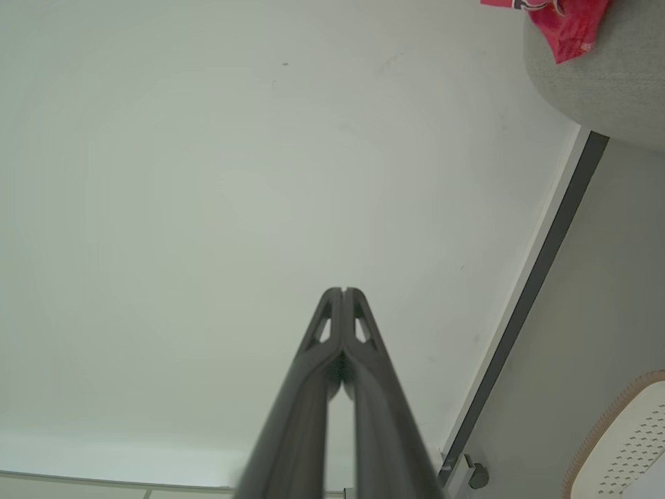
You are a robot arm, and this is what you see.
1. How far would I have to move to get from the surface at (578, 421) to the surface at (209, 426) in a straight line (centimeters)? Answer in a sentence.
I get 92.0 cm.
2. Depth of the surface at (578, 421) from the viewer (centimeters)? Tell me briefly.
Close to 58.5 cm.
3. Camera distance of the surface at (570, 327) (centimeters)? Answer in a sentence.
Its depth is about 64.2 cm.
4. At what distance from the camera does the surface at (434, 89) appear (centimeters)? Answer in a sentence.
It's roughly 57.1 cm from the lens.
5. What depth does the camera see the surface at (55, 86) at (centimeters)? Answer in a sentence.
It's about 57.3 cm away.
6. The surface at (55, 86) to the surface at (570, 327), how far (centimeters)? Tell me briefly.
Around 102.1 cm, point to point.
